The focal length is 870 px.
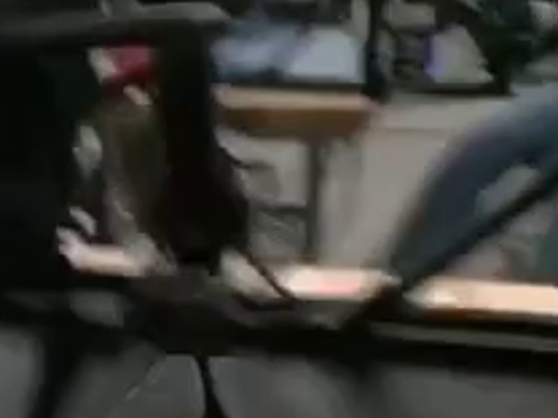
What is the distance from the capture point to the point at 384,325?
0.806 meters

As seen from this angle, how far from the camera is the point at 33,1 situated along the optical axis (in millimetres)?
274

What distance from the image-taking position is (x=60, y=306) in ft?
2.666

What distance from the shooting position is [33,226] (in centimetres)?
29.9

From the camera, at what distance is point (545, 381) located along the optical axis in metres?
0.767

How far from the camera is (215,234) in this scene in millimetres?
700

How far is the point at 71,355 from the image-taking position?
29.60 inches
